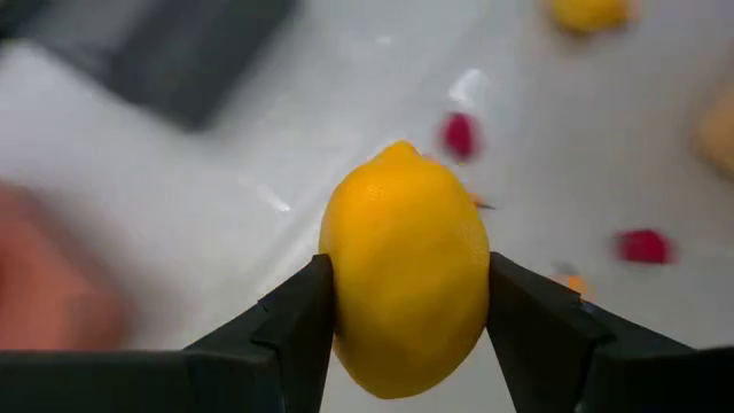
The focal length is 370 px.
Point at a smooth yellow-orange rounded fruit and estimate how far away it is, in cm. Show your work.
Pixel: (404, 241)
Edges: (335, 280), (488, 256)
Size in pixels = sqrt((488 - 335)^2 + (280 - 256)^2) = 155 px
Physical size: about 4.1 cm
Distance from the camera = focal length * physical size / size in pixels = 370 * 4.1 / 155 = 9.8 cm
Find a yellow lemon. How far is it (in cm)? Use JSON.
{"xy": [587, 16], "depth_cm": 31.9}
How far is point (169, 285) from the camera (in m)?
0.313
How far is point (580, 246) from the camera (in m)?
0.311
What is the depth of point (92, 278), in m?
0.270
